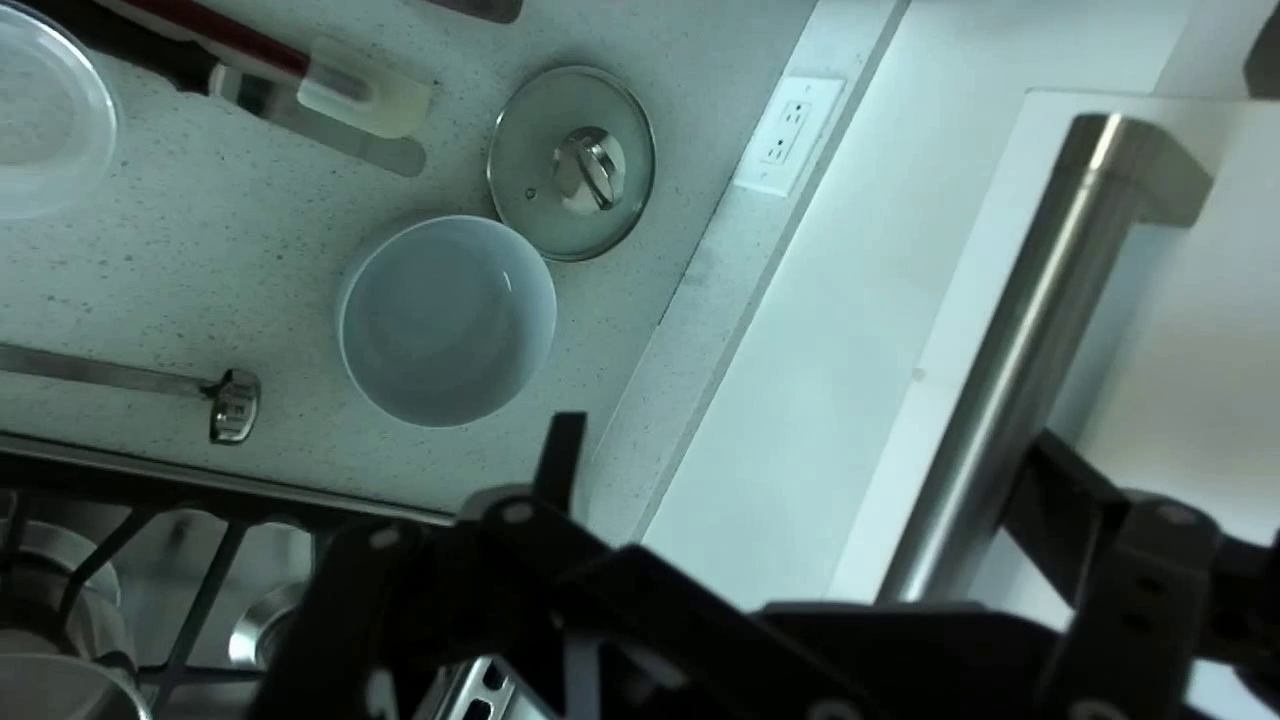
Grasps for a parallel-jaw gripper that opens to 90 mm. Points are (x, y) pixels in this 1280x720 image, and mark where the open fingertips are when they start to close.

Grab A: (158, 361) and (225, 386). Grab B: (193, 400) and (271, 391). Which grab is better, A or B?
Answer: B

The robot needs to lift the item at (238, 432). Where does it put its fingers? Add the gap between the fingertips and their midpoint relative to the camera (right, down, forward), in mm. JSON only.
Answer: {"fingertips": [[198, 396], [264, 405]], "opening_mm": 45, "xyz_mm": [-310, 29, 549]}

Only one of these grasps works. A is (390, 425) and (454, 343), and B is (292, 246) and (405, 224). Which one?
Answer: A

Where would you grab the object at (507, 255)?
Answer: [[323, 359], [425, 329]]

